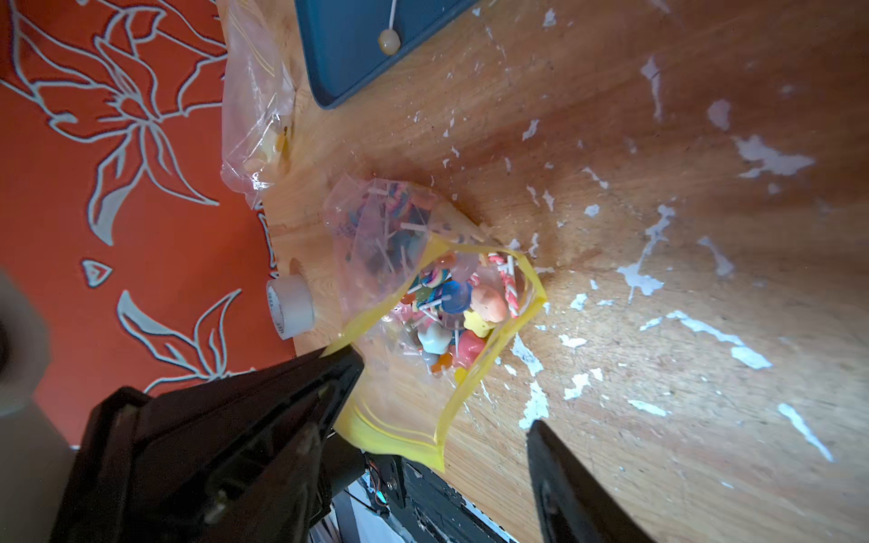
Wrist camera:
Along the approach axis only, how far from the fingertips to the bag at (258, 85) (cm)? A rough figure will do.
34 centimetres.
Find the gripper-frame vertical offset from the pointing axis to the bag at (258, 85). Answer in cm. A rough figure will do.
10 centimetres up.
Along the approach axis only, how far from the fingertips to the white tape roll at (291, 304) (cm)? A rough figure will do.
33 centimetres.
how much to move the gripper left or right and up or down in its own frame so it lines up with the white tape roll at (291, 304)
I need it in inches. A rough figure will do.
8 inches to the left / 7 inches down.
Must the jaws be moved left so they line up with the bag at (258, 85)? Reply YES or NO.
YES.
